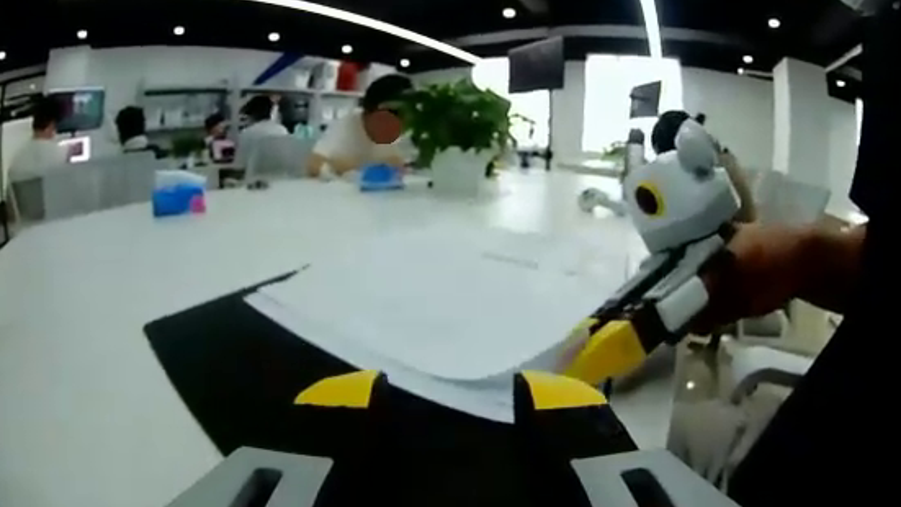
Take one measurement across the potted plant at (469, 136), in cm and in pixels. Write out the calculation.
True size ~ 24.4 cm
Edge pixels: (411, 136), (509, 136)
Size in pixels = 509 - 411 = 98 px
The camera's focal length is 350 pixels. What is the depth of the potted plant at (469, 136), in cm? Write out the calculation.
Depth = focal length * true size / size in pixels = 350 * 24.4 / 98 = 87.1 cm
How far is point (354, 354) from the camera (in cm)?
21.6
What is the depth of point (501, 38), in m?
5.243
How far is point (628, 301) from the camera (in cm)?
20.7
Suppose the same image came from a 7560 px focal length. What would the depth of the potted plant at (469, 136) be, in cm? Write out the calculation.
Depth = focal length * true size / size in pixels = 7560 * 24.4 / 98 = 1882.3 cm
